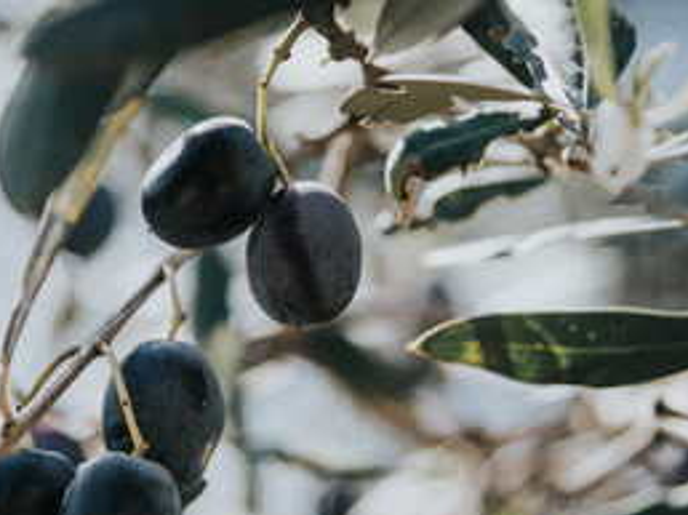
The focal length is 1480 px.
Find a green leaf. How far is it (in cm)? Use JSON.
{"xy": [596, 342], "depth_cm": 21.9}
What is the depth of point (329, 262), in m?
0.198
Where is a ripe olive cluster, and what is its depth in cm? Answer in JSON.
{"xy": [100, 492], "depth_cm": 18.2}
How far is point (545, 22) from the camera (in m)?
0.200
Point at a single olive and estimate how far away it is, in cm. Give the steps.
Position in the image: (169, 406)
Edges: (150, 342), (190, 484)
Apparent size = √((190 − 150)² + (484 − 342)²) = 148 px
True size ≈ 2.0 cm
Distance = focal length × true size / apparent size = 1480 × 2.0 / 148 = 20.0 cm
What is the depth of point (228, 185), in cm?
19.7
